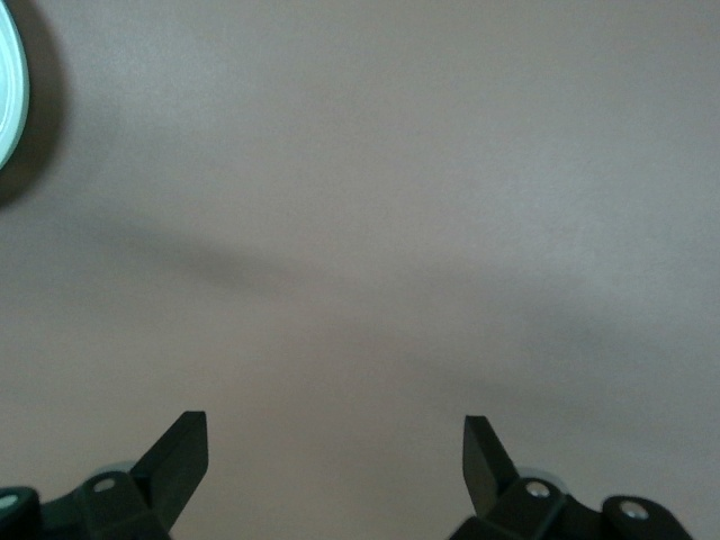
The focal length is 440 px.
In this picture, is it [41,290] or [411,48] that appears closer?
[411,48]

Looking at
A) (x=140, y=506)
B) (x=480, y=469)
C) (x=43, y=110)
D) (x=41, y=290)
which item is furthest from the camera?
(x=41, y=290)

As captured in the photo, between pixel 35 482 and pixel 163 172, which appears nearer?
pixel 163 172

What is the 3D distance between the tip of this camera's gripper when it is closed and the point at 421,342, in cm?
21.1

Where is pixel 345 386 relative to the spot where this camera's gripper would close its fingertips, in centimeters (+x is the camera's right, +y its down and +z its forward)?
(-0.5, 3.3, 20.8)

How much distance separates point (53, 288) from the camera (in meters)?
0.344

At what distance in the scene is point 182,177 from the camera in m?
0.330

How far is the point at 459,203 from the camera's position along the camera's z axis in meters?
0.343

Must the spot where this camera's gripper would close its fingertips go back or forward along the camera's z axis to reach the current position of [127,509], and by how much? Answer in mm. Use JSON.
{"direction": "back", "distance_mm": 70}

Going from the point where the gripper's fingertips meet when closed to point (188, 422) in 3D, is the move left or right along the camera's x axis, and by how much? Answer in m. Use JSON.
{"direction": "left", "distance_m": 0.045}

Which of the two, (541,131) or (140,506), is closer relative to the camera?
(140,506)

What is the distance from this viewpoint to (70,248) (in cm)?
33.7

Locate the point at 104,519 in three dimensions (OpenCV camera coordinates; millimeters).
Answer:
(-54, 51, 90)

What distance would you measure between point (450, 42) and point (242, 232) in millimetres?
211

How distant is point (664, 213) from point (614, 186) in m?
0.049

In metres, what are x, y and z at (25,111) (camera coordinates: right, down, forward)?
(-0.231, -0.111, 0.295)

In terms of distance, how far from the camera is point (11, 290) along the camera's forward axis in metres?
0.343

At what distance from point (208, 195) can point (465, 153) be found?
0.199 meters

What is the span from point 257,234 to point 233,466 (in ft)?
0.684

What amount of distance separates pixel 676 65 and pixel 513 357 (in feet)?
0.843

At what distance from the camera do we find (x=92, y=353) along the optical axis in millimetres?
357

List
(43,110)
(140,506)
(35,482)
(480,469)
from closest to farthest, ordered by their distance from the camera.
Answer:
1. (140,506)
2. (480,469)
3. (43,110)
4. (35,482)

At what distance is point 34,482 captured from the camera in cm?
38.0

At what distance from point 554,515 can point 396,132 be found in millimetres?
284

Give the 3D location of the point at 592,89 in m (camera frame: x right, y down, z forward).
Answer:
(0.174, -0.141, 0.328)

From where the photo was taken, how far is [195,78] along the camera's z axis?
31.5 cm

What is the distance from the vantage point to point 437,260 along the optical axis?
35.2cm
